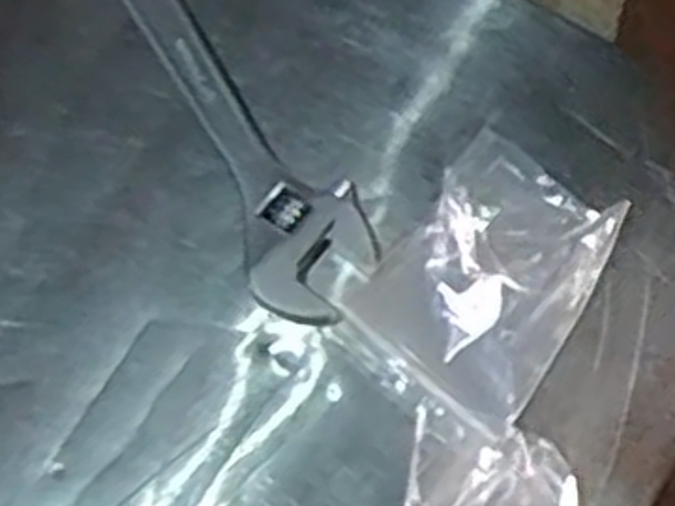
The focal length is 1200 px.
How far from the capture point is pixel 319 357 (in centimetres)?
45.5

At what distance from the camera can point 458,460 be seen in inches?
17.17

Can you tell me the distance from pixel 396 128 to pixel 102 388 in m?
0.156

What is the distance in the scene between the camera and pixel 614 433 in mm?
447

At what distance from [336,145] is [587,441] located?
154mm

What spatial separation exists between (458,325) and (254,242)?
0.281 ft

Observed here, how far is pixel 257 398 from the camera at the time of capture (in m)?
0.453

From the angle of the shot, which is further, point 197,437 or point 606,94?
point 606,94

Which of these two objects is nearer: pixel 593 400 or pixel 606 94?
pixel 593 400

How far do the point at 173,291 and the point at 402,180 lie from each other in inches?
3.93

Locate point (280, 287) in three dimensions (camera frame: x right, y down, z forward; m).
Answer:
(-0.022, 0.013, 0.461)

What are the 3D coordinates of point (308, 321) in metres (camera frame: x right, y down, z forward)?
(-0.011, 0.026, 0.458)

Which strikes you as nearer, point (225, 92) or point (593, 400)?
point (593, 400)

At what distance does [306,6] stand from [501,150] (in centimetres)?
11.2

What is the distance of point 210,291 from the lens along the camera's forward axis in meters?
0.463

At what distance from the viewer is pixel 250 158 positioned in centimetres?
48.5

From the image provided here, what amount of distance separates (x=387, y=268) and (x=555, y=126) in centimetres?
9.9

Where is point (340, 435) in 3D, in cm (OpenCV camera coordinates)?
(0.1, 6.8, 44.6)

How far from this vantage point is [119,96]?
0.496 metres

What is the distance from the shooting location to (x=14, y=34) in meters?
0.506

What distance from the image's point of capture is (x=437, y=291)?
455 mm
